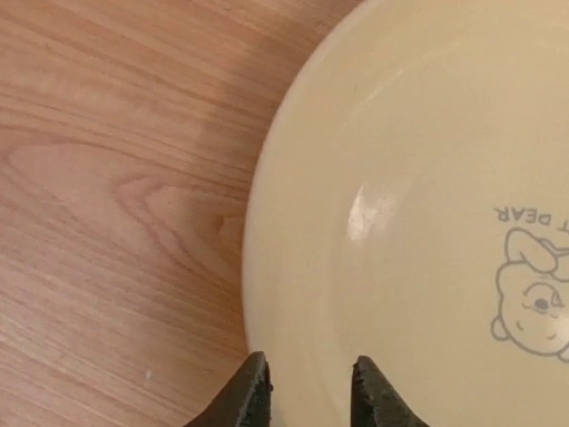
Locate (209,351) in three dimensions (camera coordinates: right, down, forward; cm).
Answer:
(-2.2, 4.2, 21.5)

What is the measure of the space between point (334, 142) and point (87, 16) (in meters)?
0.081

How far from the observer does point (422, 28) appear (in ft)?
0.664

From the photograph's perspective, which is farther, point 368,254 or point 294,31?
point 294,31

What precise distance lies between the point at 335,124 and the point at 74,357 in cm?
10.0

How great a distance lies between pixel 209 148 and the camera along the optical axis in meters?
0.218

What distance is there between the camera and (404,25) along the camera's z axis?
200mm

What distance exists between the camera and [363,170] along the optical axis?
7.96 inches

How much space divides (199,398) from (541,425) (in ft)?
0.338

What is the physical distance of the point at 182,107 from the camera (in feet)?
0.714

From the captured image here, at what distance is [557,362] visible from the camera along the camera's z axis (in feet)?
0.699

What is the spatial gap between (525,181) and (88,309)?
0.442ft

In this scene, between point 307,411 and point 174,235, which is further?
point 174,235

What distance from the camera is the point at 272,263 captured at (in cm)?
18.8

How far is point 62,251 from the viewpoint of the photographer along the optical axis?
0.210 metres

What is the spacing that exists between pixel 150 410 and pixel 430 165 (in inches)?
4.29

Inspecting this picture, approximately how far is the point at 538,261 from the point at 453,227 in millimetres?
29

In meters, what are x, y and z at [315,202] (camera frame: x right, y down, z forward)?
(0.009, -0.003, 0.195)

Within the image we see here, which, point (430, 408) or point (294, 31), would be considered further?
point (294, 31)

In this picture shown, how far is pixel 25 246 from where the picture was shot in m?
0.209

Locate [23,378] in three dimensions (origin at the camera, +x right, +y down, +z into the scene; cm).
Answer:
(-7.5, 4.8, 20.7)
